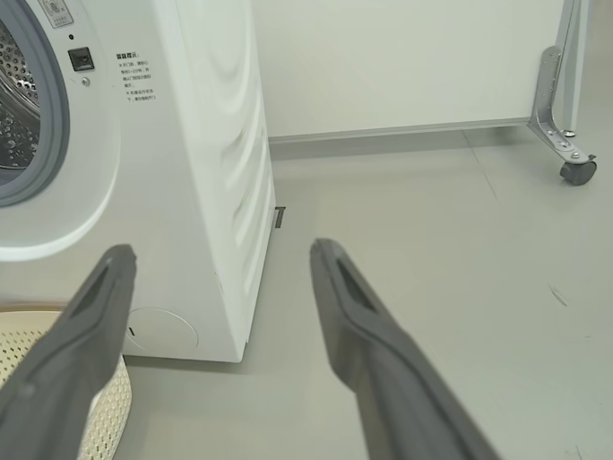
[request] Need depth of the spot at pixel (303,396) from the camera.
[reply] 24.9 inches.
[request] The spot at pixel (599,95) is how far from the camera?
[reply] 51.9 inches.
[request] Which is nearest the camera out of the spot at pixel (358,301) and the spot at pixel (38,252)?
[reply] The spot at pixel (358,301).
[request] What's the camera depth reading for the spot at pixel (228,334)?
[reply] 24.0 inches.
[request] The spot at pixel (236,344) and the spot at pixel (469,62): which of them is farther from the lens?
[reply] The spot at pixel (469,62).
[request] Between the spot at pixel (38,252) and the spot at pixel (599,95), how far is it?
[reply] 56.2 inches.
